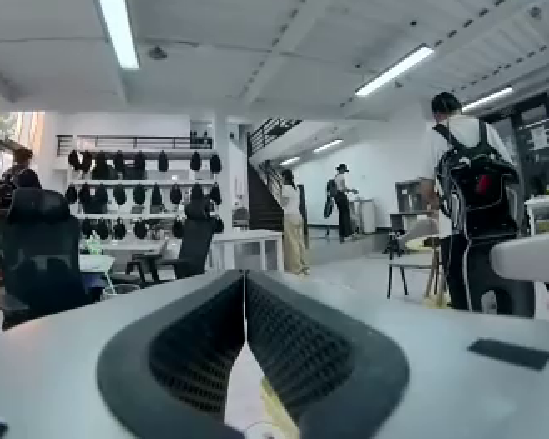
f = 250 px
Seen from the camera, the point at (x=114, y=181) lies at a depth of 2.76 metres.
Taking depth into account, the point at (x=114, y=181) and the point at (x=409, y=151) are 5.24 metres apart.
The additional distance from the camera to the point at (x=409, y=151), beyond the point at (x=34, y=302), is 3.80 metres.
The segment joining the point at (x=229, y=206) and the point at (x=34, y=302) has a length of 2.78 metres.
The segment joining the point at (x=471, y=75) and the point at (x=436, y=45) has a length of 1.58 metres.
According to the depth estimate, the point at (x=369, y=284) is 3.33 metres from the camera.
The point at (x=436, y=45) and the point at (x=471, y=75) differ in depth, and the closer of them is the point at (x=436, y=45).
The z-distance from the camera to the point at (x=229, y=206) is 3.61 metres.
